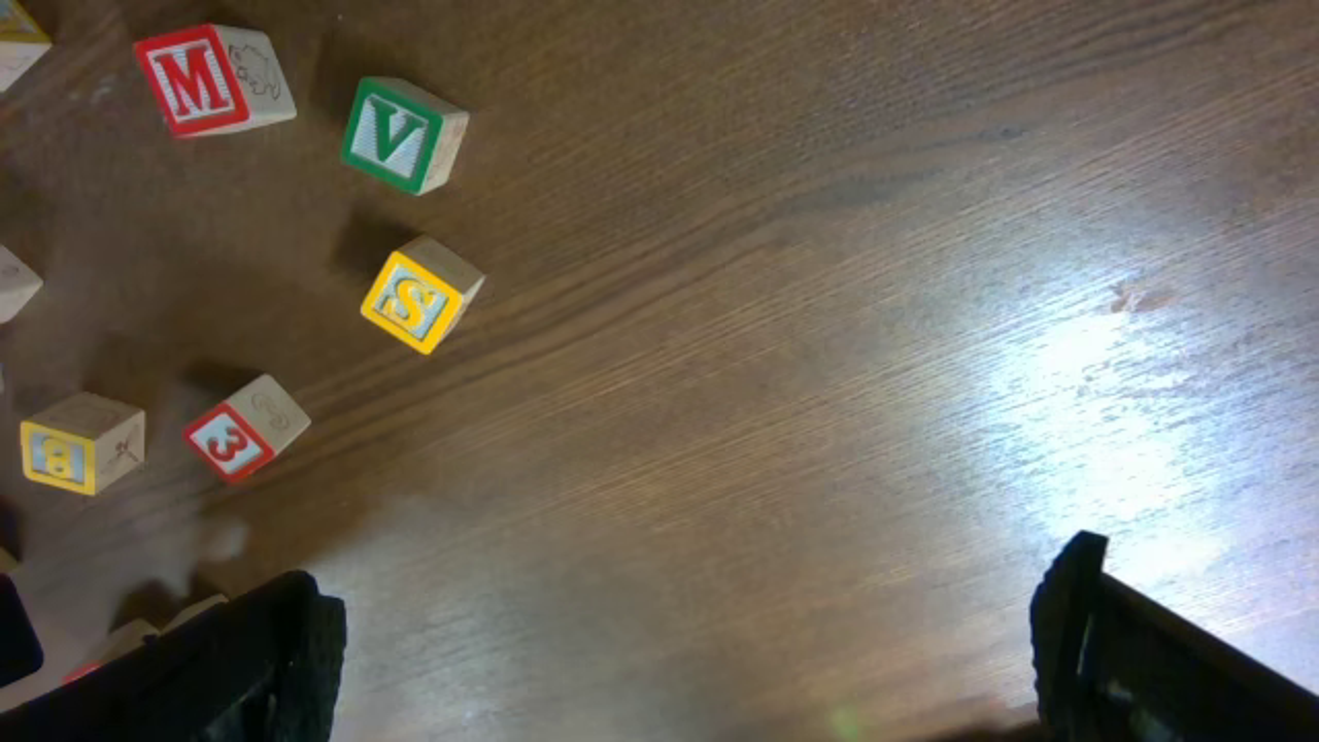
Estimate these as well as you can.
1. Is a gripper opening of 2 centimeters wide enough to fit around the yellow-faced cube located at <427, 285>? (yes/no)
no
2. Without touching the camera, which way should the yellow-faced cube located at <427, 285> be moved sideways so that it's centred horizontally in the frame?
right
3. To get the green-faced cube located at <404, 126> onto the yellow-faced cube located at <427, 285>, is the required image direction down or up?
down
